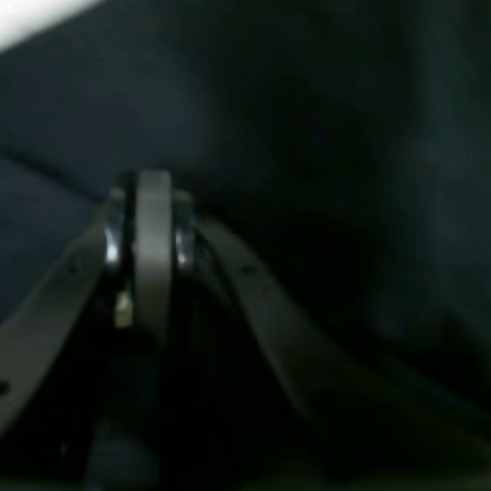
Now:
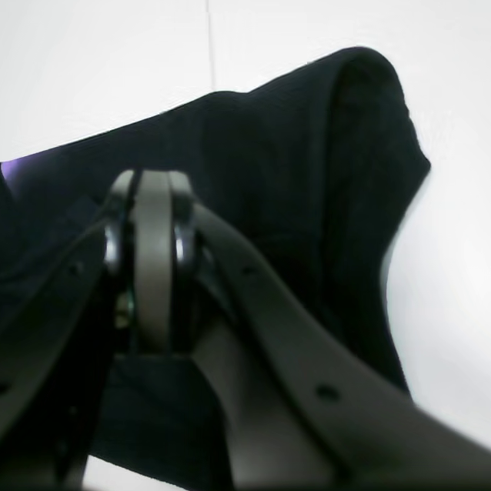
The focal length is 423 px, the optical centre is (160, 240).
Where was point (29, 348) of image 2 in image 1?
on the gripper
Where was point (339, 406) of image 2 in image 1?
on the gripper
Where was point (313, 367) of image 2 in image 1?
on the gripper
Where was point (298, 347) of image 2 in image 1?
on the gripper
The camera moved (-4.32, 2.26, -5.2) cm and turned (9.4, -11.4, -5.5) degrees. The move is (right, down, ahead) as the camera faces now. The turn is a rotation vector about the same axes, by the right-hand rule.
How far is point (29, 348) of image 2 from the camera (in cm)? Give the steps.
In image 1: it moves with the camera, so can't triangulate
Estimated depth ≈ 6.6 cm
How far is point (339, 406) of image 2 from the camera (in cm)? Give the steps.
In image 1: it moves with the camera, so can't triangulate
Estimated depth ≈ 5.5 cm
